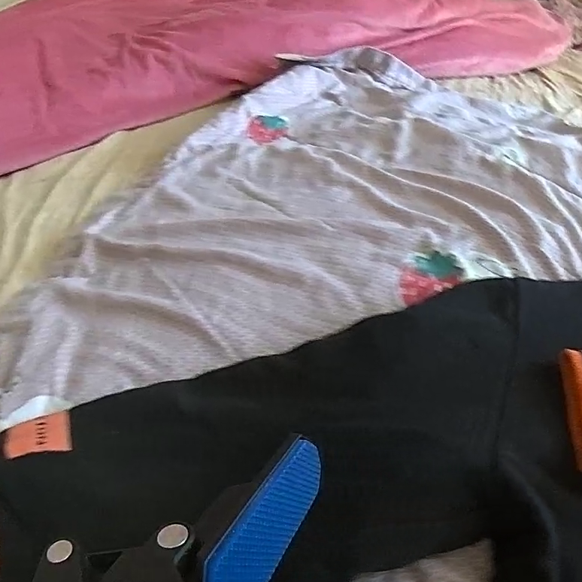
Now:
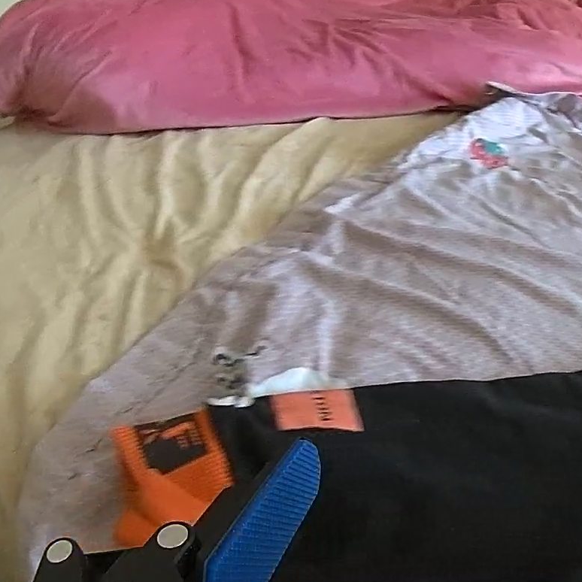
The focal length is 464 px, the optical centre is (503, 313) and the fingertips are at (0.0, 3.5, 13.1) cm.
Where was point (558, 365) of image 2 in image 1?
[273, 345]
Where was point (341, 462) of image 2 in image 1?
[48, 483]
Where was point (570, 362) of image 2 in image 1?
[288, 340]
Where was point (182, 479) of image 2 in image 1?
out of view
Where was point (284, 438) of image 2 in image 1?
[8, 466]
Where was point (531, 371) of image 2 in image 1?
[242, 358]
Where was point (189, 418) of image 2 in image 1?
out of view
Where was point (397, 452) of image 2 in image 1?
[98, 467]
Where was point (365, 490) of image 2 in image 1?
[70, 509]
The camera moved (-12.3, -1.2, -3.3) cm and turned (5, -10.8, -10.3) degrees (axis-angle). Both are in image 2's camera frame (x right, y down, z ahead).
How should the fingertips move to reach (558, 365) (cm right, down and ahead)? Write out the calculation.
In image 1: (273, 345)
Lens distortion: too large to triangulate
Depth by eye ≈ 29.7 cm
Right of the camera = (x - centre x) * depth / focal length = (558 - 503) * 29.7 / 464 = 3.5 cm
Down from the camera = (y - centre y) * depth / focal length = (365 - 313) * 29.7 / 464 = 3.3 cm
Offset = (right, down, depth) - fingertips = (3.5, 3.3, 29.7) - (0.0, 3.5, 13.1) = (3.5, -0.2, 16.6) cm
Between the fingers? no
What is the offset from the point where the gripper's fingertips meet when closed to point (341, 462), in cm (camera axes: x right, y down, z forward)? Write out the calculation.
In image 1: (48, 483)
Lens distortion: too large to triangulate
Depth by eye ≈ 18.9 cm
Right of the camera ≈ -7.2 cm
Down from the camera ≈ 6.6 cm
Offset = (right, down, depth) - fingertips = (-7.2, 6.6, 18.9) - (0.0, 3.5, 13.1) = (-7.2, 3.1, 5.8) cm
Between the fingers? no
